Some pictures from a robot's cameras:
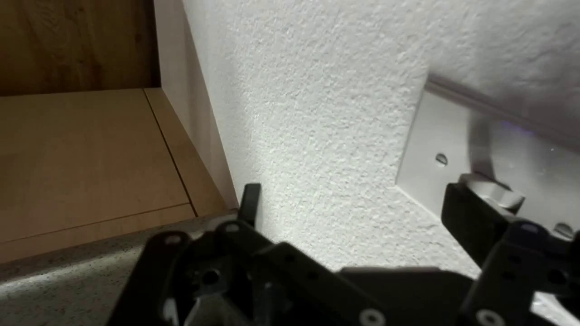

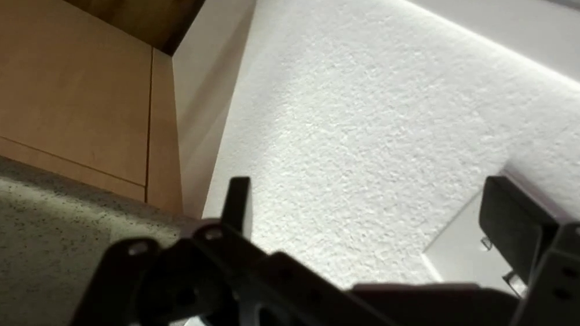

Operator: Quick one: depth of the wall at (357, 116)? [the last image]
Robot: about 37.2 cm
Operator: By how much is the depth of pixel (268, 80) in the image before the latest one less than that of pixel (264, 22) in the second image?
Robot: 30.4 cm
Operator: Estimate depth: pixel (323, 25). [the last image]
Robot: about 49.4 cm
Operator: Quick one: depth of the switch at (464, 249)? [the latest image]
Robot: about 23.5 cm
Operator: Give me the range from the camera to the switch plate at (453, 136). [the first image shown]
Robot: about 17.2 cm
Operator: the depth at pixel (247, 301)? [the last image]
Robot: about 9.5 cm
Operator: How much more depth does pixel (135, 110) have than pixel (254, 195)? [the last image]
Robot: about 32.8 cm
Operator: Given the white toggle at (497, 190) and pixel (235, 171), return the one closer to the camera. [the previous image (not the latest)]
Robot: the white toggle at (497, 190)
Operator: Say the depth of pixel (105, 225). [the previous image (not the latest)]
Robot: about 53.4 cm
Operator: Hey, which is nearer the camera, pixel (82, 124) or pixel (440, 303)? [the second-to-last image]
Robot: pixel (440, 303)
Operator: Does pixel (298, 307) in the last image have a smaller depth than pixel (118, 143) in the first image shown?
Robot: yes
